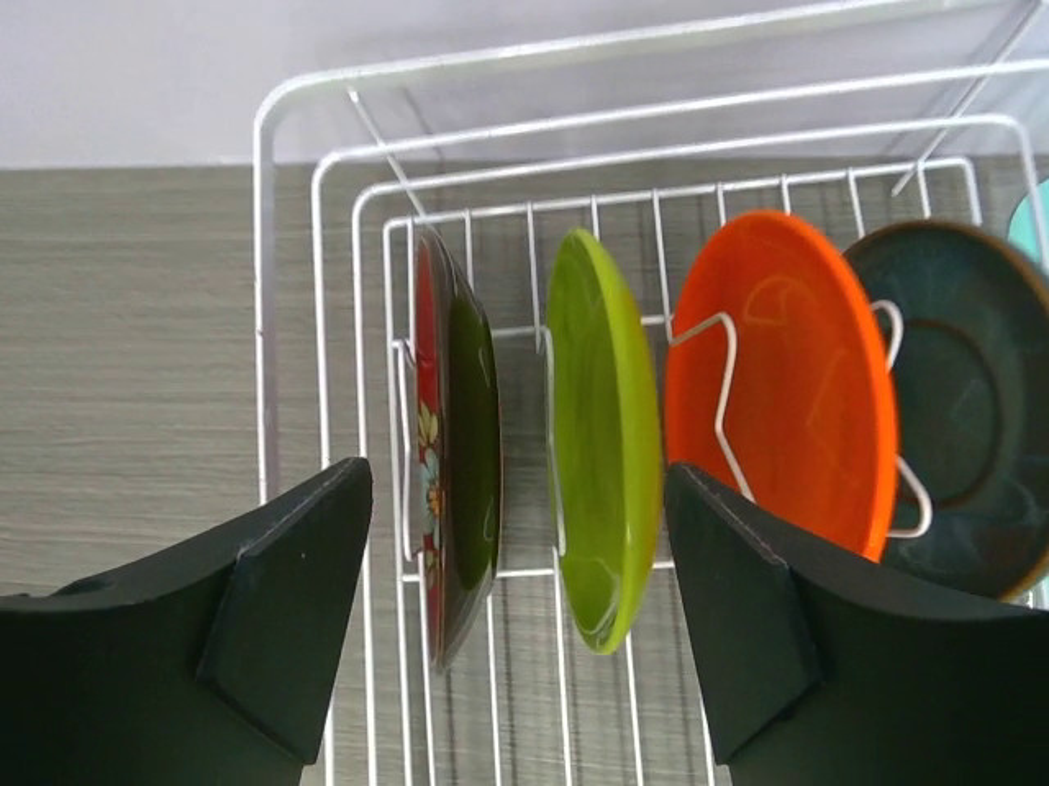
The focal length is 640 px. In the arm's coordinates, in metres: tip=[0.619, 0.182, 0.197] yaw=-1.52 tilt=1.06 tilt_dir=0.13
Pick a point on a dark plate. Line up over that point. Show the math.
Dark plate: pixel (461, 449)
Going straight down, the gripper lands at: (550, 484)
Error right in the image ≈ -0.017 m
Error up in the image ≈ 0.006 m
Image right, in the arm's axes = (cos(yaw), sin(yaw)) = (cos(-1.52), sin(-1.52)) = (0.051, -0.999)
Image up, in the arm's axes = (-sin(yaw), cos(yaw)) = (0.999, 0.051)
Move = error right × image right + error up × image up = -0.017 × (0.051, -0.999) + 0.006 × (0.999, 0.051) = (0.005, 0.017) m
Goal = tip + move = (0.619, 0.182) + (0.005, 0.017) = (0.624, 0.199) m
Distance to move = √(0.005² + 0.017²) = 0.018 m
Lined up before the move (within 0.02 m)? 0.018 < 0.02, so yes
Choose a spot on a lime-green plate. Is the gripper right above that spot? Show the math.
Lime-green plate: pixel (607, 402)
Going straight down, the gripper lands at: (550, 484)
Error right in the image ≈ 0.021 m
Error up in the image ≈ 0.021 m
Image right, in the arm's axes = (cos(yaw), sin(yaw)) = (cos(-1.52), sin(-1.52)) = (0.051, -0.999)
Image up, in the arm's axes = (-sin(yaw), cos(yaw)) = (0.999, 0.051)
Move = error right × image right + error up × image up = 0.021 × (0.051, -0.999) + 0.021 × (0.999, 0.051) = (0.022, -0.020) m
Goal = tip + move = (0.619, 0.182) + (0.022, -0.020) = (0.641, 0.162) m
Distance to move = √(0.022² + (-0.020)²) = 0.030 m
Lined up (within 0.02 m)? 0.030 ≥ 0.02, so no
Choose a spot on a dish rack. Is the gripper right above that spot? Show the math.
Dish rack: pixel (908, 179)
Going straight down, the gripper lands at: (550, 484)
Error right in the image ≈ 0.166 m
Error up in the image ≈ 0.149 m
Image right, in the arm's axes = (cos(yaw), sin(yaw)) = (cos(-1.52), sin(-1.52)) = (0.051, -0.999)
Image up, in the arm's axes = (-sin(yaw), cos(yaw)) = (0.999, 0.051)
Move = error right × image right + error up × image up = 0.166 × (0.051, -0.999) + 0.149 × (0.999, 0.051) = (0.157, -0.158) m
Goal = tip + move = (0.619, 0.182) + (0.157, -0.158) = (0.776, 0.024) m
Distance to move = √(0.157² + (-0.158)²) = 0.223 m
Lined up (within 0.02 m)? 0.223 ≥ 0.02, so no
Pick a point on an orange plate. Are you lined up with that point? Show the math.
Orange plate: pixel (810, 418)
Going straight down, the gripper lands at: (550, 484)
Error right in the image ≈ 0.082 m
Error up in the image ≈ 0.019 m
Image right, in the arm's axes = (cos(yaw), sin(yaw)) = (cos(-1.52), sin(-1.52)) = (0.051, -0.999)
Image up, in the arm's axes = (-sin(yaw), cos(yaw)) = (0.999, 0.051)
Move = error right × image right + error up × image up = 0.082 × (0.051, -0.999) + 0.019 × (0.999, 0.051) = (0.023, -0.081) m
Goal = tip + move = (0.619, 0.182) + (0.023, -0.081) = (0.642, 0.101) m
Distance to move = √(0.023² + (-0.081)²) = 0.084 m
Lined up (within 0.02 m)? 0.084 ≥ 0.02, so no
